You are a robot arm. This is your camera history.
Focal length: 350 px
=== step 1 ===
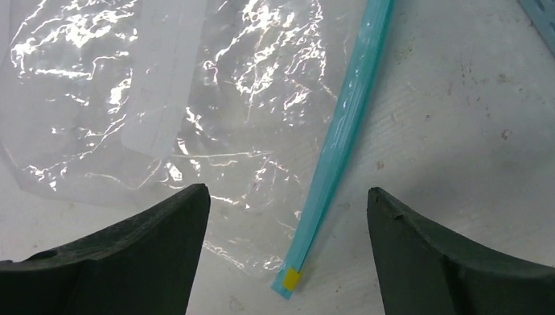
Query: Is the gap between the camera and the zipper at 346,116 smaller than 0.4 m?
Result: Yes
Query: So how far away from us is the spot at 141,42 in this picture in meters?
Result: 0.289 m
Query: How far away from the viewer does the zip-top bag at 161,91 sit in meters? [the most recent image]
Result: 0.292 m
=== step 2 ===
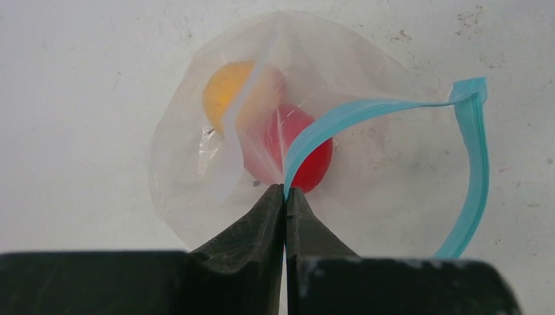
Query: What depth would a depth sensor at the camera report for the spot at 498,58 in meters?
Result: 0.331 m
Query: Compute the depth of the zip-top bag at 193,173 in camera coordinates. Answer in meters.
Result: 0.390 m
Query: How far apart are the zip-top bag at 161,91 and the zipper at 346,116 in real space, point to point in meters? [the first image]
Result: 0.165 m
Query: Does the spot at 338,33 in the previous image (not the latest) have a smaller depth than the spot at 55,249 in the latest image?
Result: Yes
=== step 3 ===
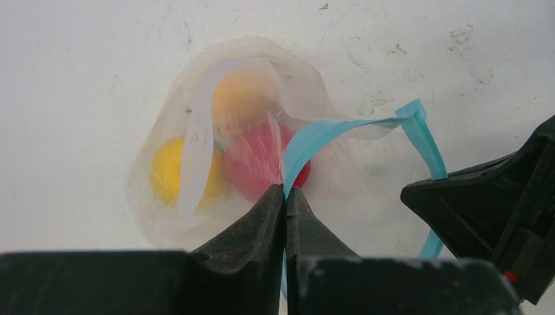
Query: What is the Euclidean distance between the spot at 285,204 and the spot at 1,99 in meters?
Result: 0.471 m
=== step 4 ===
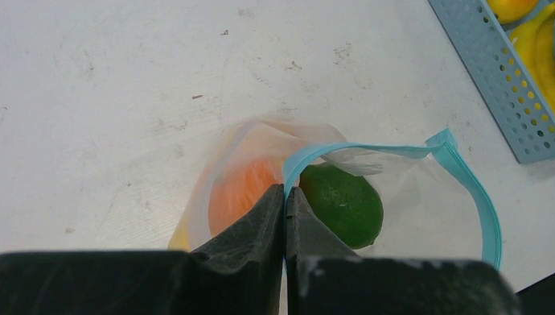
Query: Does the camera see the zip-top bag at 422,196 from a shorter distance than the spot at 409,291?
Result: No
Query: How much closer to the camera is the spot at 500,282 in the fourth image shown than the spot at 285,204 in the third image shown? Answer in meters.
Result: 0.099 m
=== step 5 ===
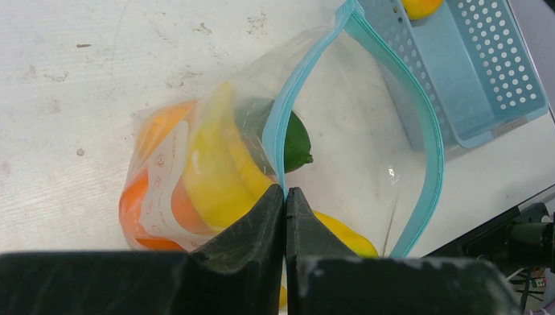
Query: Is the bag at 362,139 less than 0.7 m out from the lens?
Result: Yes
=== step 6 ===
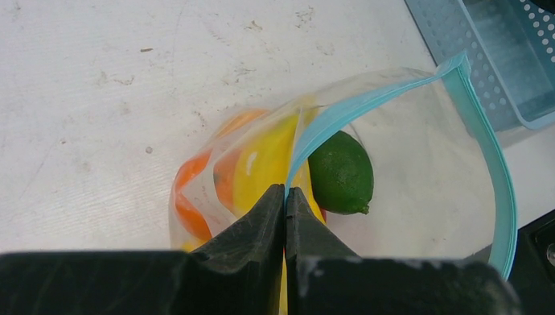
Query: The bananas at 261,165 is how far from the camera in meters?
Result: 0.231 m
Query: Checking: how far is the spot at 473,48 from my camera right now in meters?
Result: 0.395 m
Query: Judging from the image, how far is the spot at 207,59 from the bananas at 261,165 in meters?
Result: 0.208 m
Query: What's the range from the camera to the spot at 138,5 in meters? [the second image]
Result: 0.424 m
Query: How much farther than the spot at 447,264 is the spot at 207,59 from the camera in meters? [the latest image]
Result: 0.360 m
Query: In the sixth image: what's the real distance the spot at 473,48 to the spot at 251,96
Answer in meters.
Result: 0.269 m
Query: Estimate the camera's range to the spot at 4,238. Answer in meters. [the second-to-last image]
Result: 0.309 m
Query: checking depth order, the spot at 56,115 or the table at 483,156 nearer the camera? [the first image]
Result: The table at 483,156
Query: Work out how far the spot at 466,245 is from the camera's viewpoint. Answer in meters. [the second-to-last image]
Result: 0.475 m
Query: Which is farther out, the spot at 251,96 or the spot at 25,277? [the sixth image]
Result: The spot at 251,96
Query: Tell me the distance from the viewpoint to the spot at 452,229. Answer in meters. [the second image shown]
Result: 0.327 m
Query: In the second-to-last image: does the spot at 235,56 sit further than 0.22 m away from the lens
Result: Yes
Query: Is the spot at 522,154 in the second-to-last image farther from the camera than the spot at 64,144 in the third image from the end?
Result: Yes
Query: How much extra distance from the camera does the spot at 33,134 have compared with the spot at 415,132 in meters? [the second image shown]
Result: 0.098 m
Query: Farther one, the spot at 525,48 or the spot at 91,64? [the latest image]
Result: The spot at 525,48
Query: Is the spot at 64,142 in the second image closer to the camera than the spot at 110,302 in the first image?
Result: No
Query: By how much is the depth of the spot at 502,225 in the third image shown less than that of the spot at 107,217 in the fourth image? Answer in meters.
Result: 0.193 m
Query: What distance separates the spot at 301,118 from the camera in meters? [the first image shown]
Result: 0.249 m
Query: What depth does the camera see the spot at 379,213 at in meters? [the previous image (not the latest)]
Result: 0.440 m
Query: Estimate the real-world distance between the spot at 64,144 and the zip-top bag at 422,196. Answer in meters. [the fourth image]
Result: 0.411 m
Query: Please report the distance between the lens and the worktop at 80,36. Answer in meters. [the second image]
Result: 0.438 m
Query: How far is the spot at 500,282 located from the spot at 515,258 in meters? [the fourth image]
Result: 0.471 m
